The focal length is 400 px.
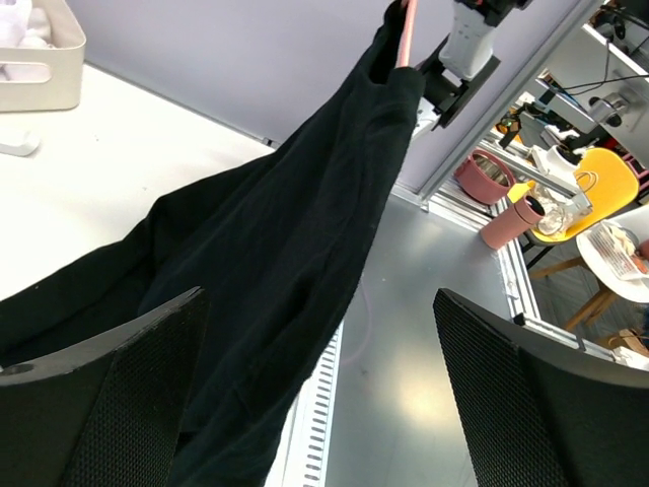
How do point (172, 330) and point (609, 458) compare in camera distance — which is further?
point (172, 330)

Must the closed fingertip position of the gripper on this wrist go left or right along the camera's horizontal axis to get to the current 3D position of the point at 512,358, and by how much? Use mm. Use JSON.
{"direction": "right", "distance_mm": 43}

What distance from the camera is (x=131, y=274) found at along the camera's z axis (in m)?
0.514

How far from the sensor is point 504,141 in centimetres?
132.2

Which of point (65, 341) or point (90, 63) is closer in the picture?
point (65, 341)

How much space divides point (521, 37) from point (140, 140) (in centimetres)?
69.7

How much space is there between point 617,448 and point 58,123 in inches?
30.23

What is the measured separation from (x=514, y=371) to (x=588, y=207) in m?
2.293

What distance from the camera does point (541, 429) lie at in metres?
0.075

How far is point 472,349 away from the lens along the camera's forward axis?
0.360 feet

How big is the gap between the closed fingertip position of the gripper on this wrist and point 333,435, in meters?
0.424

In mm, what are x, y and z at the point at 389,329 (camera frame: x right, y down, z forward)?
(106, 137, 660)

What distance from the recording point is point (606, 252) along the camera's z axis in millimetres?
2075

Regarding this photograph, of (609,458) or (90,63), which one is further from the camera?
(90,63)

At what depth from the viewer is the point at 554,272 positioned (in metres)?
2.496

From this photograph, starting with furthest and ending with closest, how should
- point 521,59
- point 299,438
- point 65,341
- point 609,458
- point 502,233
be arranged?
point 502,233 > point 521,59 > point 299,438 > point 65,341 > point 609,458

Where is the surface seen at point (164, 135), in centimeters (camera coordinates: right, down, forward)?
(-29.1, -20.1, 70.9)

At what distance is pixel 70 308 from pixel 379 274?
1.576 feet

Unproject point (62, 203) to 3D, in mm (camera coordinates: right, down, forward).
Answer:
(-365, -61, 542)

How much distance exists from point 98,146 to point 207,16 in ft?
1.059

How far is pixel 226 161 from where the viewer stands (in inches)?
28.97

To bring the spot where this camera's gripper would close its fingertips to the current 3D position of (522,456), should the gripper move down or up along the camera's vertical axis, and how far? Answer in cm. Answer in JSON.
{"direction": "down", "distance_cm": 2.5}

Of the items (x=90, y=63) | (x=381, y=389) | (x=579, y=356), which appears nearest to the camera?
(x=579, y=356)

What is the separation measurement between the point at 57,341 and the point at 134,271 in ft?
0.397

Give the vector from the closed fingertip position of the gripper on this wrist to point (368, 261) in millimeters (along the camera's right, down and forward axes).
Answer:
(81, 7, 589)

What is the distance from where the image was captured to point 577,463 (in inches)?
2.64

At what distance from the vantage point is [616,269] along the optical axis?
2.023m
